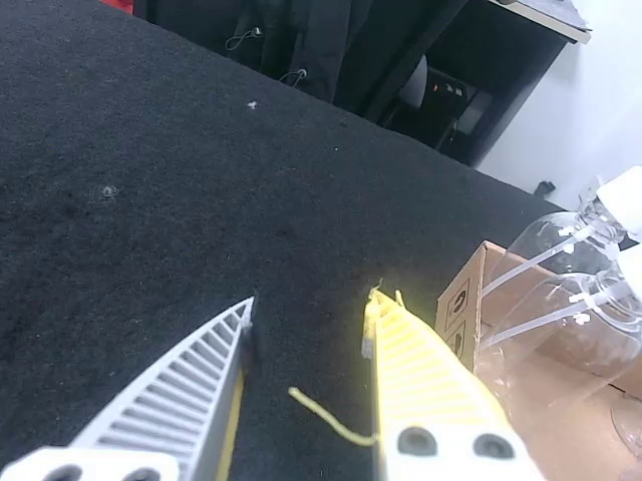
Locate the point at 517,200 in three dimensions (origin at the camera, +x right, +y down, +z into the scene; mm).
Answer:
(174, -28, 384)

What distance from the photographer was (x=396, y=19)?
0.54 m

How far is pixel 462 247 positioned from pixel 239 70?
0.23m

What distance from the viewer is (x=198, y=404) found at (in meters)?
0.08

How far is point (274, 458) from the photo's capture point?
0.18 m

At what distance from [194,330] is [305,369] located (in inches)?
2.14

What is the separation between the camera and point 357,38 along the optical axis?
0.56 metres

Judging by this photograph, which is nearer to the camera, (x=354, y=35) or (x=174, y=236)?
(x=174, y=236)

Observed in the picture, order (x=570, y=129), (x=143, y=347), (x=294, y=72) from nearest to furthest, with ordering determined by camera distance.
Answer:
(x=143, y=347) < (x=294, y=72) < (x=570, y=129)

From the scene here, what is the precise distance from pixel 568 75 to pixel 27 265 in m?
1.37

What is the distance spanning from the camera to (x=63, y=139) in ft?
0.86

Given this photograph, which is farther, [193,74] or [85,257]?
[193,74]

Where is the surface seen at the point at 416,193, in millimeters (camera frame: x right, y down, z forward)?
(81, -30, 343)

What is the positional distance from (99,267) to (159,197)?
2.21 inches

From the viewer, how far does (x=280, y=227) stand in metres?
0.27

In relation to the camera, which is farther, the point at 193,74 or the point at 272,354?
the point at 193,74

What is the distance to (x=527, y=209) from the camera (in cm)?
38.0

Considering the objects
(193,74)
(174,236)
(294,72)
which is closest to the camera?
(174,236)

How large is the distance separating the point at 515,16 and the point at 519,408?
1180mm

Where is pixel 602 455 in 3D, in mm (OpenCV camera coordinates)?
(150, 114, 234)

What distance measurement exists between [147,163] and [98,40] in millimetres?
137

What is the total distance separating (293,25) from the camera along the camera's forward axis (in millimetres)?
468

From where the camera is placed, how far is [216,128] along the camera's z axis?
1.030ft
